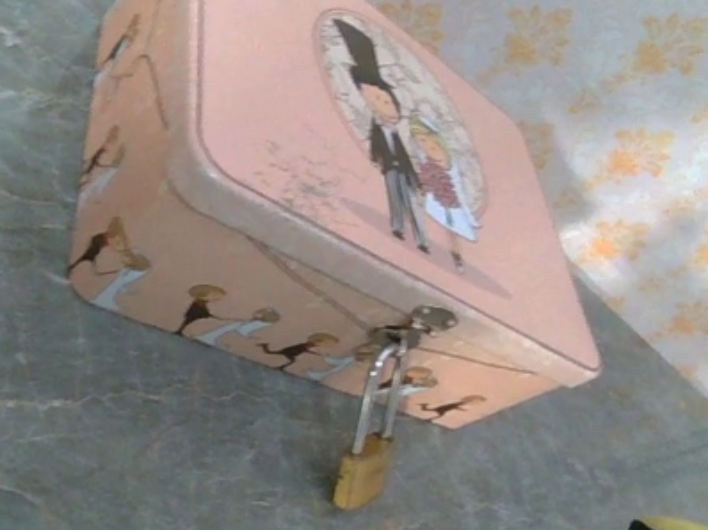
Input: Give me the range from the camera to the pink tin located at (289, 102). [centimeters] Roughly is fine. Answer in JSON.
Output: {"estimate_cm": 26}
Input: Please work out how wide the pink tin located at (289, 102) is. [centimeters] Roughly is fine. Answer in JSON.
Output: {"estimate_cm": 27}
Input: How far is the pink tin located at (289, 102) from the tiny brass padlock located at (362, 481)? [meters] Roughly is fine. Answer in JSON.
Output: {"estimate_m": 0.16}
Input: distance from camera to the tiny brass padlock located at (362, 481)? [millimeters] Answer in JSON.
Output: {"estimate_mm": 292}
